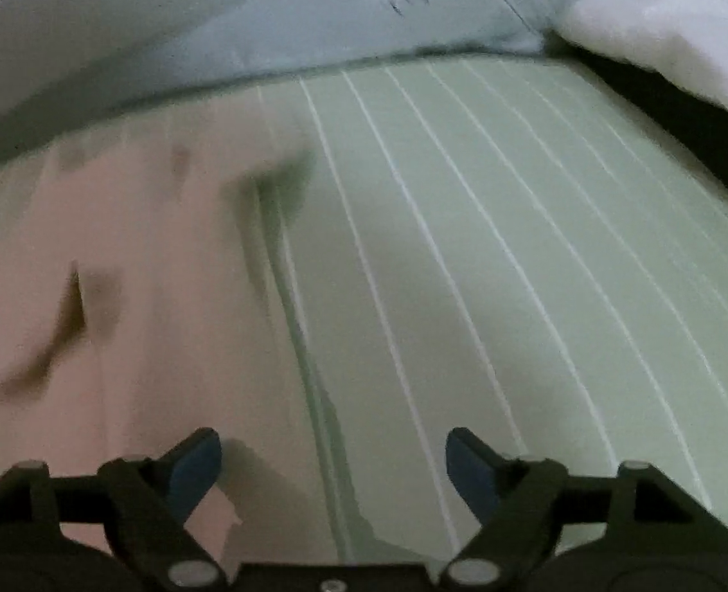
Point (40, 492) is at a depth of 7 centimeters.
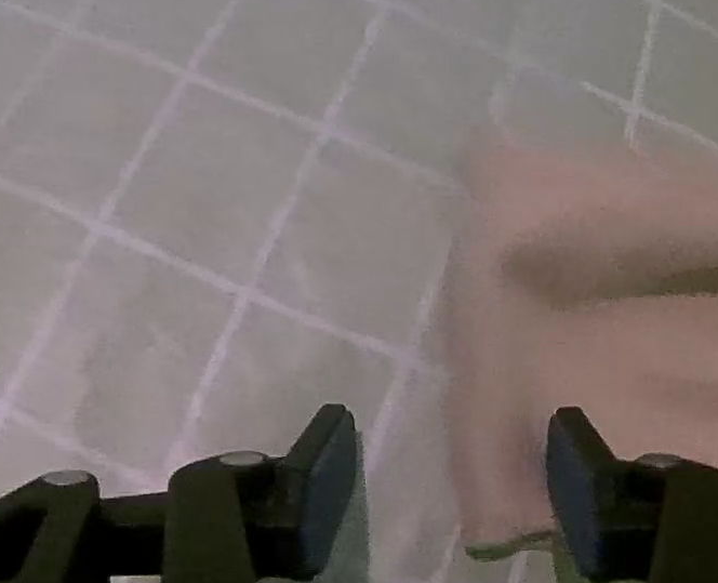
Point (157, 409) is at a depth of 16 centimeters.
